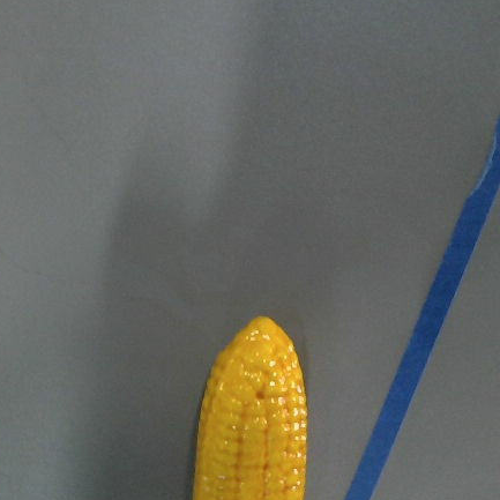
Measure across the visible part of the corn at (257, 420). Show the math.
Real size ~ 3.8 cm
Opposite edges: (200, 417), (306, 423)
Size in pixels = sqrt((306 - 200)**2 + (423 - 417)**2) = 106 px
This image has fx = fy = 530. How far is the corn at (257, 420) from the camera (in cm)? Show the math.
Distance from the camera = focal length * real size / size in pixels = 530 * 3.8 / 106 = 19.0 cm
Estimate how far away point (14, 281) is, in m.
0.21
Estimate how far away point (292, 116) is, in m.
0.20
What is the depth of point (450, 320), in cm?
20.9
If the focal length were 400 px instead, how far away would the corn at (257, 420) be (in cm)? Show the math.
Distance from the camera = focal length * real size / size in pixels = 400 * 3.8 / 106 = 14.3 cm
